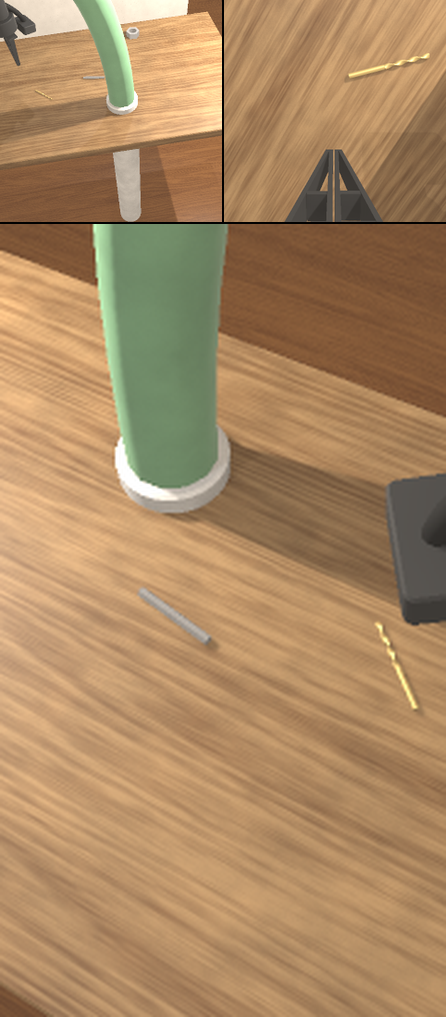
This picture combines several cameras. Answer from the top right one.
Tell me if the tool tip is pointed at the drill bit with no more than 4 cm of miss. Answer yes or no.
no
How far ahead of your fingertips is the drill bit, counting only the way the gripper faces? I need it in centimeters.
10.7 cm
